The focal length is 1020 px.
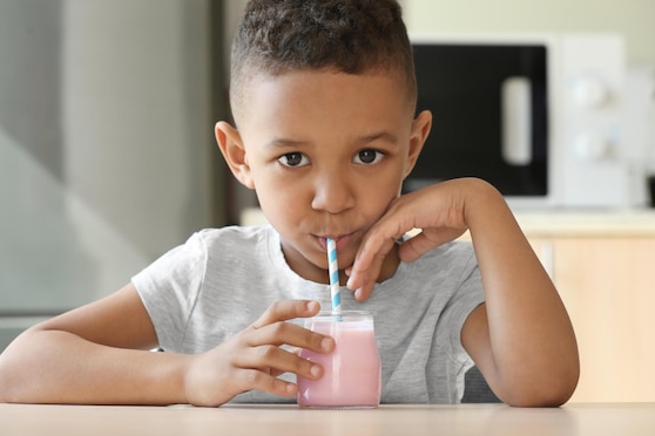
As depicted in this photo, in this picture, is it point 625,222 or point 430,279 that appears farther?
point 625,222

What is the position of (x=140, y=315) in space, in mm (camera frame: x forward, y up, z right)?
(1297, -124, -237)

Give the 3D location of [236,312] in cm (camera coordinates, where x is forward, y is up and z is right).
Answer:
(132, -12, -12)

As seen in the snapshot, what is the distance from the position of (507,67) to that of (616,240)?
1.80ft

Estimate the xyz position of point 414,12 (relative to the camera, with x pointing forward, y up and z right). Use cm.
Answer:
(302, 61, 26)

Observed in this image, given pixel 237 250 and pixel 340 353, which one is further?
pixel 237 250

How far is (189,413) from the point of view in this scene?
0.80m

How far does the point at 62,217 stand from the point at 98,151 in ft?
0.58

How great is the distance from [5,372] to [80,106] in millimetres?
1393

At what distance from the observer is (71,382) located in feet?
3.52

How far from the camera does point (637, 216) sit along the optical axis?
2.48 meters

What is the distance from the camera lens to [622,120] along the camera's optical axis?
108 inches

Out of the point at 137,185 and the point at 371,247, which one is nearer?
the point at 371,247

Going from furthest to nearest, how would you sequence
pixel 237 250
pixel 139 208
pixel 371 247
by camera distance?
pixel 139 208
pixel 237 250
pixel 371 247

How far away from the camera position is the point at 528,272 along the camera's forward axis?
1122mm

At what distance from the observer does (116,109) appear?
95.8 inches

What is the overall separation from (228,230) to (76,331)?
0.92 feet

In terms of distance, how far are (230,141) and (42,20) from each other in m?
1.33

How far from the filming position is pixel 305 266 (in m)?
1.34

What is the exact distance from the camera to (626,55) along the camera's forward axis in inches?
122

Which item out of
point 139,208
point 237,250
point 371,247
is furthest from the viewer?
point 139,208

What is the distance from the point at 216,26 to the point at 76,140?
1.54 feet

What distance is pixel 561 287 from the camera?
2.44m
